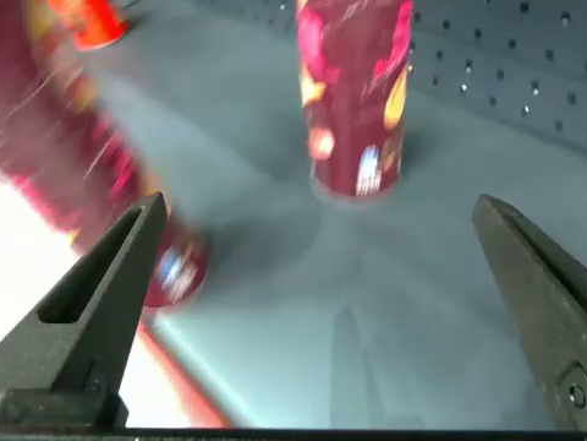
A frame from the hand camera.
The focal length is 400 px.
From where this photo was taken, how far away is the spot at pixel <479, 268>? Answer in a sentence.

I'd estimate 24.6 centimetres.

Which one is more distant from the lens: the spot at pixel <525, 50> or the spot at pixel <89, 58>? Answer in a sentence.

It would be the spot at pixel <89, 58>.

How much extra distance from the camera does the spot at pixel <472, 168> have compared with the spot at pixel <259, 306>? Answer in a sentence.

The spot at pixel <472, 168> is farther by 4.7 centimetres.

